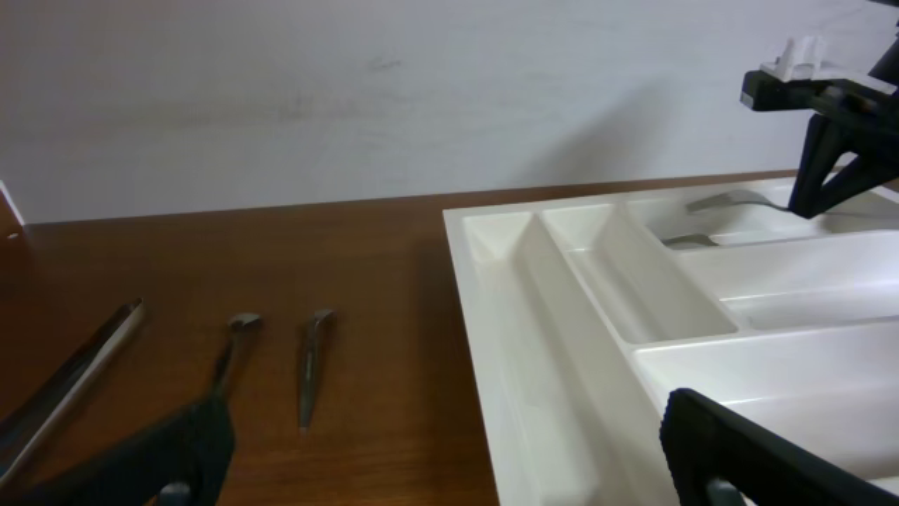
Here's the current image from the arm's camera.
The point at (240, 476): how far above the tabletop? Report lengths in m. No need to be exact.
Its height is 0.00 m.
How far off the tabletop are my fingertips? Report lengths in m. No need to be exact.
The drop is 0.17 m.
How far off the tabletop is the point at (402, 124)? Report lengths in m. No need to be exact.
Its height is 0.09 m.
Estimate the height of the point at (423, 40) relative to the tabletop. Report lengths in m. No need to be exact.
Its height is 0.19 m.
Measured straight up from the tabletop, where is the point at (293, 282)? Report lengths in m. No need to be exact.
It's 0.00 m up.
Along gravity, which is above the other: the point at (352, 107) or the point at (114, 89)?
The point at (114, 89) is higher.
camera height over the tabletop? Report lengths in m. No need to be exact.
It's 0.24 m up.
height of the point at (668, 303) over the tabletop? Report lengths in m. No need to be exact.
It's 0.02 m up.
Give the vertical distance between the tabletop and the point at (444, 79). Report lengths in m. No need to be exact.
Its height is 0.14 m.
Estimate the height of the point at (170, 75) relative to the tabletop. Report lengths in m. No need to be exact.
Its height is 0.17 m.
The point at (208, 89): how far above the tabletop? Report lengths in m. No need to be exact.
It's 0.15 m up.
